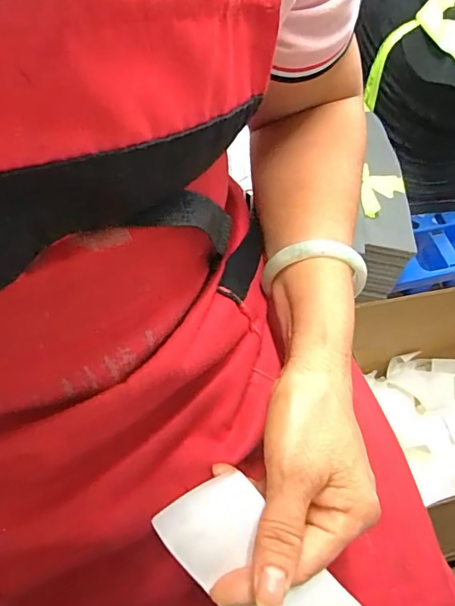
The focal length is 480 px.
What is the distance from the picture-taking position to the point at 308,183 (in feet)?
1.06

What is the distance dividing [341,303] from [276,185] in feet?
0.34

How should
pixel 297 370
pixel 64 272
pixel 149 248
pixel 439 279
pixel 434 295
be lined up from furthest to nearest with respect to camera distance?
pixel 439 279 > pixel 434 295 > pixel 297 370 > pixel 149 248 > pixel 64 272

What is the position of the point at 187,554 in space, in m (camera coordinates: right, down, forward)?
(-0.020, 0.128, 0.252)

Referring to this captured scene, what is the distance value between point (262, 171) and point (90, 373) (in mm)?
194

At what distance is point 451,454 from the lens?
36.97 inches

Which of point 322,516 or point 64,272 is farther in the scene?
point 322,516

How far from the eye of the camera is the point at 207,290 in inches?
11.34

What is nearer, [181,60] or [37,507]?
[181,60]

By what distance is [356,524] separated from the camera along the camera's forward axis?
0.777 feet

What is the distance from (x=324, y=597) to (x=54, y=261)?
0.21 meters

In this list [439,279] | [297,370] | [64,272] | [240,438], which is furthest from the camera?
[439,279]

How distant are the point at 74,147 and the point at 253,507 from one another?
0.20 metres

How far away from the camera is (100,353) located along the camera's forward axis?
0.779 feet

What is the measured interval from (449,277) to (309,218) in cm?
98.8

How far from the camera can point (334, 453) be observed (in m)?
0.24

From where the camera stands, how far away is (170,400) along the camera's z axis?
0.27 meters

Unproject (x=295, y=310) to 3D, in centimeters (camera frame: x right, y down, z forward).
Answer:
(4.2, 0.4, 29.4)

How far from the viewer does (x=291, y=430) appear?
9.54 inches

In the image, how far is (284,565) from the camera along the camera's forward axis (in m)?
0.23

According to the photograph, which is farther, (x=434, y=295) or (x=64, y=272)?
(x=434, y=295)

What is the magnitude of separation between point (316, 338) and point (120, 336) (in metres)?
0.11

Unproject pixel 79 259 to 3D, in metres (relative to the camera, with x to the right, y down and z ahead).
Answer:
(-0.064, -0.019, 0.210)
